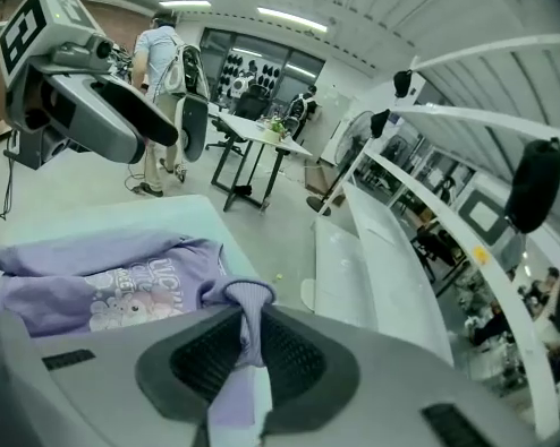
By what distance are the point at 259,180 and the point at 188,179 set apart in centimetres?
96.6

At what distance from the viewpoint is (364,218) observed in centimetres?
112.2

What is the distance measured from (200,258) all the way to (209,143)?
9.025 ft

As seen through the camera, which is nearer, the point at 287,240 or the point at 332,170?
the point at 287,240

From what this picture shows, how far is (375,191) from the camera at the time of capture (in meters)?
4.21

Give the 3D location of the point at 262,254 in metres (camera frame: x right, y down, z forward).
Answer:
(-0.140, 0.250, 1.376)

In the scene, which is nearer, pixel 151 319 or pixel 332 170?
pixel 151 319

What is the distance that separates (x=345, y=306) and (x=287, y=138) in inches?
51.76

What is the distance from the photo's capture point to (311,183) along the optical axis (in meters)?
2.86

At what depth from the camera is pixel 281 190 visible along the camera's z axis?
2.38 meters

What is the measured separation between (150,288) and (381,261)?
3.142ft

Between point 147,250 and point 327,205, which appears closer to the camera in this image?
point 147,250

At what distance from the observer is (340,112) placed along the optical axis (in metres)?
3.51

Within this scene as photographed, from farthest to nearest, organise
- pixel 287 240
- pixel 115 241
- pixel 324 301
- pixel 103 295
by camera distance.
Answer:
pixel 287 240 > pixel 324 301 > pixel 115 241 > pixel 103 295

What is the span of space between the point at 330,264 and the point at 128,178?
2027 mm

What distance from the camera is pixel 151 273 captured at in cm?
26.9

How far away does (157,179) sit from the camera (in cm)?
123.3

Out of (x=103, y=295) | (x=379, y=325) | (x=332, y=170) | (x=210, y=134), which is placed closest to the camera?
(x=103, y=295)

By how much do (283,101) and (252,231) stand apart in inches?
156.71

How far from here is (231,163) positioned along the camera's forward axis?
2346 millimetres

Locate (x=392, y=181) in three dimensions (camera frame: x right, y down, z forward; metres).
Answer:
(3.345, -1.204, 4.641)

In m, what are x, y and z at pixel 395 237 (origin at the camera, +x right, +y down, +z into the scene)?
(0.842, 0.099, 1.164)

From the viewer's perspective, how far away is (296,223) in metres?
1.93
